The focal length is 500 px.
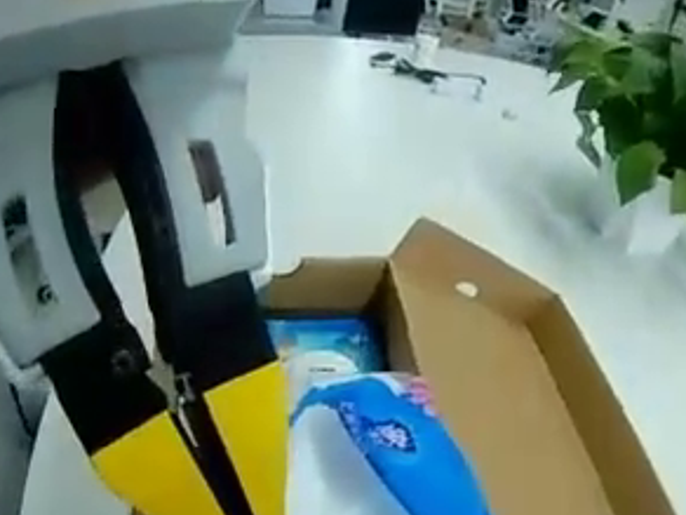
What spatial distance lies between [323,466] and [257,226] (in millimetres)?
68

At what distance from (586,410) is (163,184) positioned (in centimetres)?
32.1

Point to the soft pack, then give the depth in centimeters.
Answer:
[388,490], 12.4 centimeters

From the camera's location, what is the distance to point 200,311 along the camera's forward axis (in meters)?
0.107

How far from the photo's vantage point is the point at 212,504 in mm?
95

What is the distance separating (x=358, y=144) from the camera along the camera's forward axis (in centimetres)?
76.1

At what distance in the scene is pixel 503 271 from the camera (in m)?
0.381

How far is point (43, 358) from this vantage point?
0.087 metres

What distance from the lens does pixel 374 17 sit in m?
2.509

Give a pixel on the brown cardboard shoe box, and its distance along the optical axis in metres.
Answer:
[590, 445], 0.295 metres

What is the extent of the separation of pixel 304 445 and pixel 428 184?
1.868 ft

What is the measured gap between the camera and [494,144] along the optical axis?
83.9cm

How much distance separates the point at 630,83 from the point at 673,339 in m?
0.289

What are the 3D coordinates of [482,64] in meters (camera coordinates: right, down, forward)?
(0.401, -0.627, 1.451)

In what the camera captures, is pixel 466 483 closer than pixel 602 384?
Yes

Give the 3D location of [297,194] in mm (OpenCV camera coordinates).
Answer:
(-58, -79, 613)

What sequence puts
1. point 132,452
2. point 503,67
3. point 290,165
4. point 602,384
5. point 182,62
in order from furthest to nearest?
point 503,67
point 290,165
point 602,384
point 182,62
point 132,452

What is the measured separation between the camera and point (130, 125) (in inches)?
4.35

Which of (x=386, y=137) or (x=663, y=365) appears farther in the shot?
(x=386, y=137)
